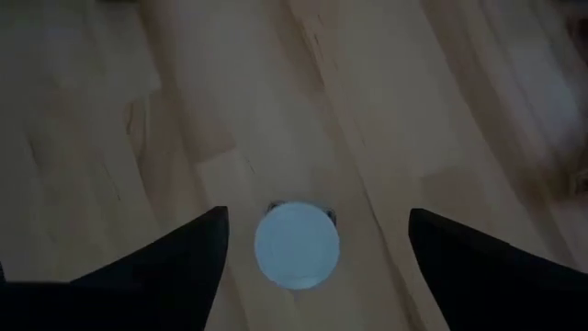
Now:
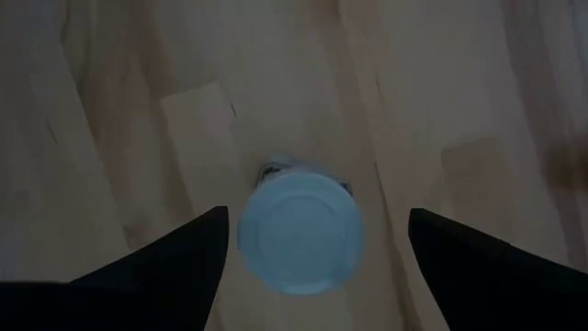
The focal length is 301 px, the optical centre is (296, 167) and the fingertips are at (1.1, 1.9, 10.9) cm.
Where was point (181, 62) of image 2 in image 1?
[211, 135]
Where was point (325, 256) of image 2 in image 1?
[313, 256]
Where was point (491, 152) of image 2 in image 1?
[462, 175]
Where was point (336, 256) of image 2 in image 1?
[321, 256]
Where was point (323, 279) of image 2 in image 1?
[314, 274]
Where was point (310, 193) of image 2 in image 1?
[299, 213]
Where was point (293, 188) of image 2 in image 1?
[286, 211]
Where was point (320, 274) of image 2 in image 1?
[311, 270]
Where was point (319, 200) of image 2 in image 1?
[305, 218]
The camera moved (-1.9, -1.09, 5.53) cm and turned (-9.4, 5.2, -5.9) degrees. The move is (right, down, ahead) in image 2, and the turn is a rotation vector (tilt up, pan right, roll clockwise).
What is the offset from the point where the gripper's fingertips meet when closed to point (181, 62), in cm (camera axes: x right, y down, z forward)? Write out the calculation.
Match in image 1: (211, 135)
Lens distortion: small
With the camera's turn undone = (211, 135) rotated by (9.4, -5.2, 5.9) degrees = (184, 71)
Shift in y = 71 - 62 = 9 px, too small to triangulate
Estimated depth ~ 20.4 cm
Right of the camera = (x - centre x) * depth / focal length = (181 - 296) * 20.4 / 301 = -7.8 cm
Down from the camera = (y - centre y) * depth / focal length = (62 - 167) * 20.4 / 301 = -7.1 cm
From the fingertips = (right, down, depth) - fingertips = (-7.8, -7.1, 20.4) - (1.1, 1.9, 10.9) = (-8.9, -9.0, 9.5) cm
Would the fingertips close on that exact spot? no
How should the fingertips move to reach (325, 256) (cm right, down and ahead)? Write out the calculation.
Match in image 1: (313, 256)
Lens distortion: small
With the camera's turn undone = (313, 256) rotated by (9.4, -5.2, 5.9) degrees = (279, 204)
Shift in y = 204 - 256 = -52 px
Pixels from centre = 204 - 167 = 37 px
Depth = (focal length * move down - pixels from centre * move ahead) / shift = (301 * (-1.09) - 37 * 5.53) / (-52) = (-328.09 - 204.61) / (-52) = -532.7 / (-52) = 10.2 cm
Right of the camera = (x - centre x) * depth / focal length = (325 - 296) * 10.2 / 301 = 1.0 cm
Down from the camera = (y - centre y) * depth / focal length = (256 - 167) * 10.2 / 301 = 3.0 cm
From the fingertips = (right, down, depth) - fingertips = (1.0, 3.0, 10.2) - (1.1, 1.9, 10.9) = (-0.1, 1.1, -0.7) cm
Would the fingertips close on that exact spot? yes
